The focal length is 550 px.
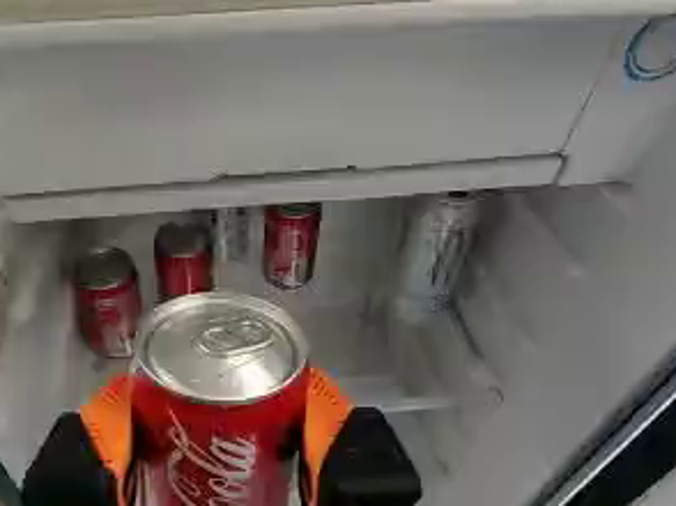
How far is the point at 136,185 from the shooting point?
11.59 inches

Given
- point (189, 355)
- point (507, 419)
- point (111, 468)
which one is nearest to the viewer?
point (111, 468)

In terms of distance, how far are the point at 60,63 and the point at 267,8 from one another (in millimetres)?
116

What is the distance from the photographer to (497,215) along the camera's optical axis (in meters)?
0.515

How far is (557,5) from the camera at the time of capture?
0.197 meters

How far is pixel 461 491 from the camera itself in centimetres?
59.4

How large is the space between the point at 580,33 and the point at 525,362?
27.0cm

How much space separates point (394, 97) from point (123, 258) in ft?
0.959

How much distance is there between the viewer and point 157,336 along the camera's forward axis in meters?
0.162

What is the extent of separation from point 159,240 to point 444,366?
0.314 metres

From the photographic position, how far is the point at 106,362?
0.504 meters

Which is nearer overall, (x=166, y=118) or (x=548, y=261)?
(x=166, y=118)

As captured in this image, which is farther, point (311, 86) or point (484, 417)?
point (484, 417)

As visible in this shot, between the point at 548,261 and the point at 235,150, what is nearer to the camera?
the point at 235,150

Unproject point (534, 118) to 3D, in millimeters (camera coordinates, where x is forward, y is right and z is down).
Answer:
(336, 102, -71)

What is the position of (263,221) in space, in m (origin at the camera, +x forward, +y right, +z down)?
(0.572, -0.078, -0.032)

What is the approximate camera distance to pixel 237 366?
158mm

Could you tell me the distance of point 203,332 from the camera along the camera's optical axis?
0.168m

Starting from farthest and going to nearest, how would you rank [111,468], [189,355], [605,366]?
[605,366]
[189,355]
[111,468]

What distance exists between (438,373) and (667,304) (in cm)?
26.9

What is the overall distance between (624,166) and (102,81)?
1.003ft

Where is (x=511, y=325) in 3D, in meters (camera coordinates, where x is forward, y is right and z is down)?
(0.504, 0.141, 0.063)

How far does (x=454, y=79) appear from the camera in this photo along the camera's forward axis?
30.0 cm
